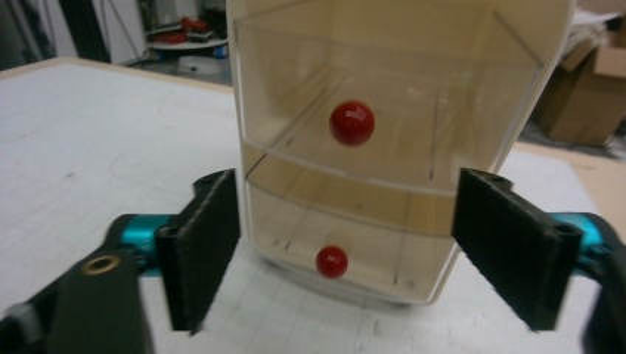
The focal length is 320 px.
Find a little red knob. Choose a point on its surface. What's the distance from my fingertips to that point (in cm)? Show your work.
Where the fingertips would meet: at (337, 195), depth ≈ 11.2 cm
Little red knob: at (331, 261), depth ≈ 16.6 cm
Ahead = object depth − fingertip depth = 16.6 − 11.2 = 5.4 cm
Right of the fingertips ≈ 0.1 cm
Down from the fingertips ≈ 3.7 cm
Distance = √(ahead² + right² + down²) = √(5.4² + 0.1² + 3.7²) = 6.5 cm
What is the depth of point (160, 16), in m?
2.650
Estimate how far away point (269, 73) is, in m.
0.174
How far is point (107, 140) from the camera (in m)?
0.359
